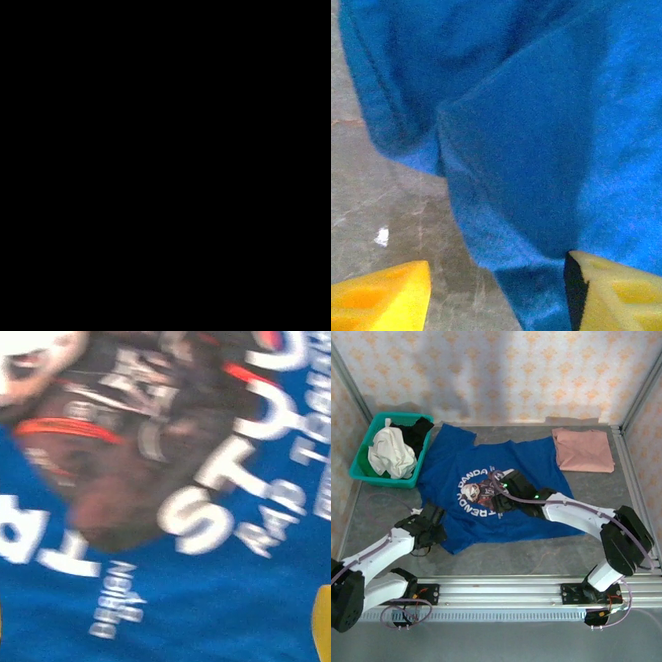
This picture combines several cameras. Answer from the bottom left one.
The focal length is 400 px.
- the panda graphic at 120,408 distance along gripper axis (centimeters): 13.0
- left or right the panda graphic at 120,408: left
